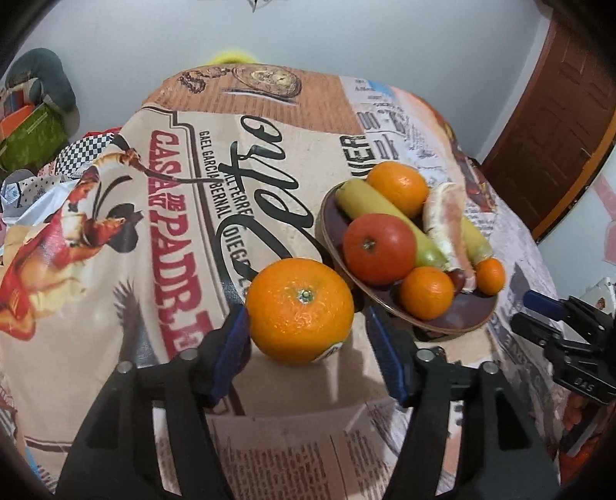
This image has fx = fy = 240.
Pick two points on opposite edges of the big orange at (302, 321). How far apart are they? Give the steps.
Physical size: about 6.0 cm
Endpoints: (291, 257), (310, 362)
Size in pixels = sqrt((310 - 291)^2 + (362 - 257)^2) = 107 px
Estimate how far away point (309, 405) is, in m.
0.122
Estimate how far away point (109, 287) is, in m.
0.121
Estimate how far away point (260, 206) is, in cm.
20.8
